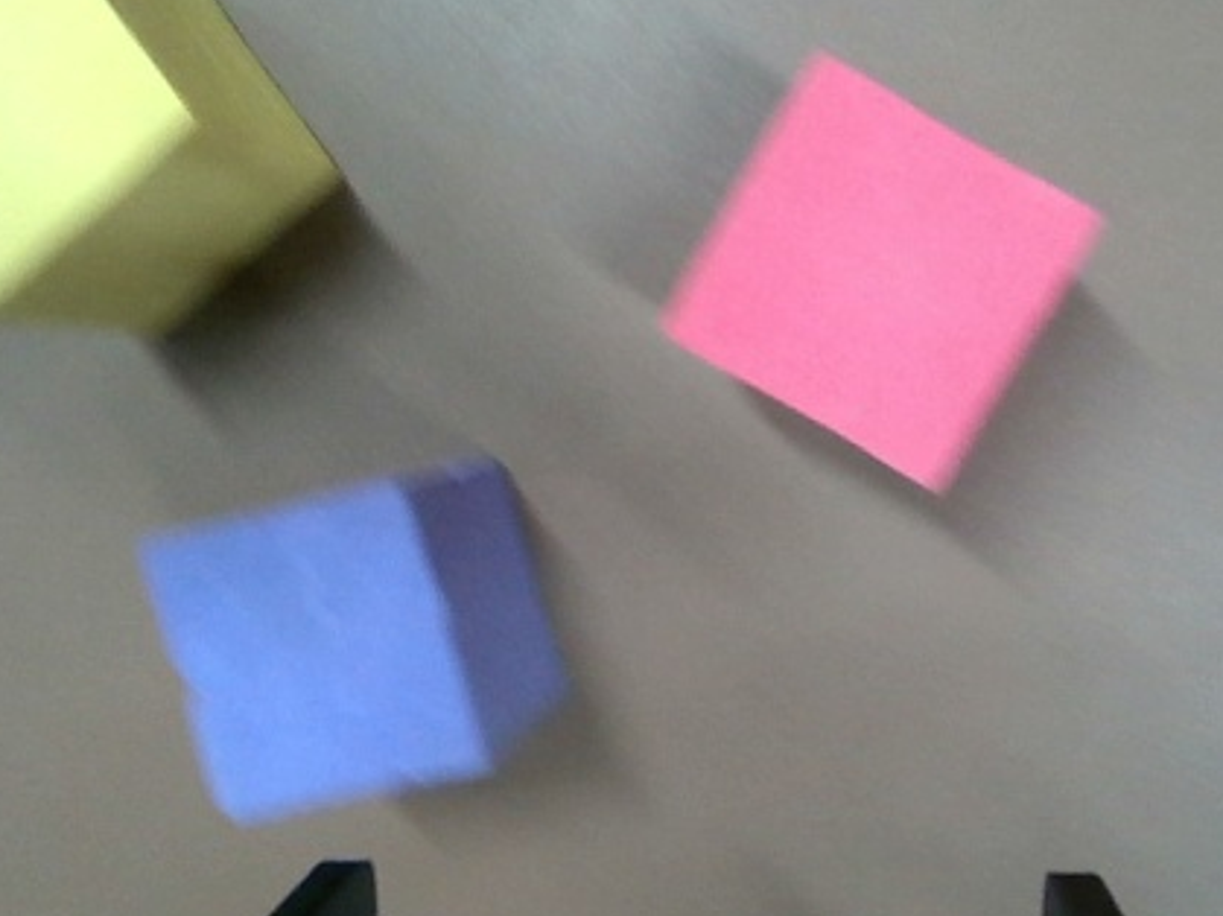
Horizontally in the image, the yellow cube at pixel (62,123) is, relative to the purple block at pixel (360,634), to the left.
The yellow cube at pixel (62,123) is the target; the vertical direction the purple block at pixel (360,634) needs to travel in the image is up.
